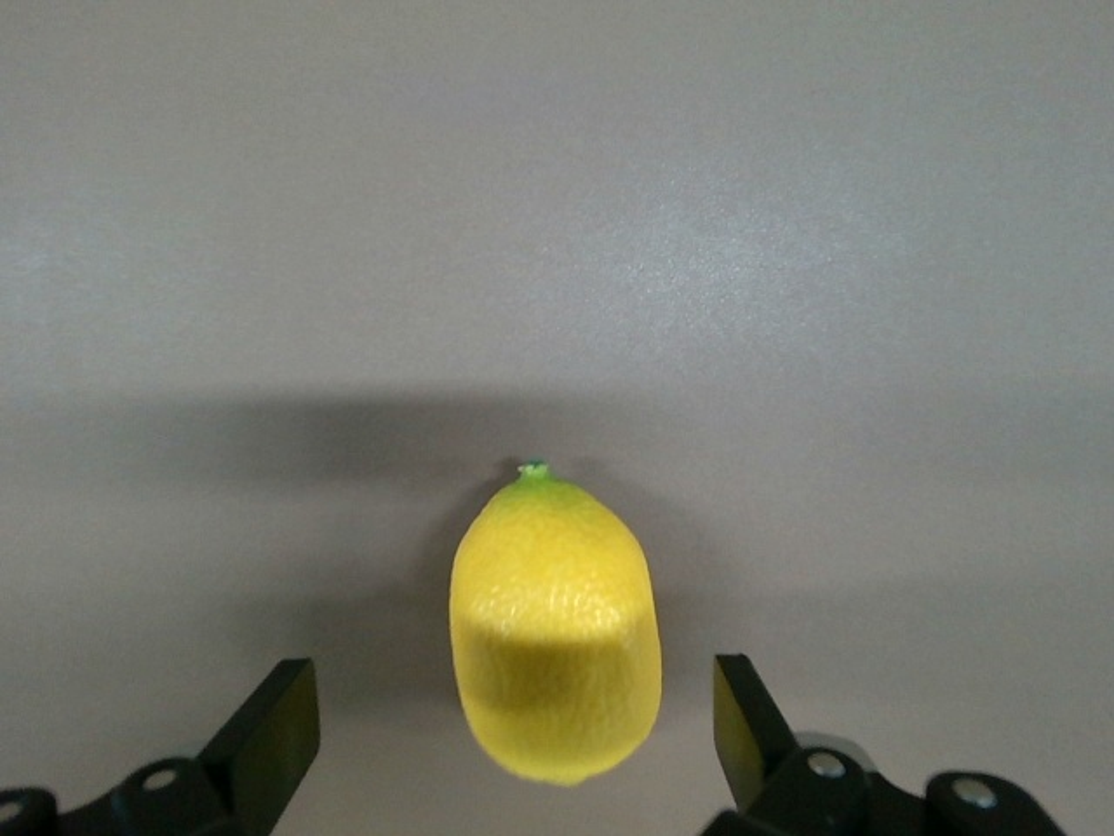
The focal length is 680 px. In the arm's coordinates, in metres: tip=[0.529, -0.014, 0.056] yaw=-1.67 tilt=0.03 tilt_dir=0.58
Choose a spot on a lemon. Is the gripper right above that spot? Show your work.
Lemon: at (550, 596)
Going straight down, the gripper lands at: (517, 662)
Gap right in the image: about 0.007 m
Gap up in the image: about 0.016 m
Image right, in the arm's axes = (cos(yaw), sin(yaw)) = (cos(-1.67), sin(-1.67)) = (-0.099, -0.995)
Image up, in the arm's axes = (-sin(yaw), cos(yaw)) = (0.995, -0.099)
Move = gap right * image right + gap up * image up = 0.007 * (-0.099, -0.995) + 0.016 * (0.995, -0.099) = (0.015, -0.009) m
New position = tip + move = (0.529, -0.014) + (0.015, -0.009) = (0.544, -0.023) m
Distance to move = sqrt(0.015^2 + (-0.009)^2) = 0.017 m
Lined up (within 0.02 m)? 0.017 < 0.02, so yes
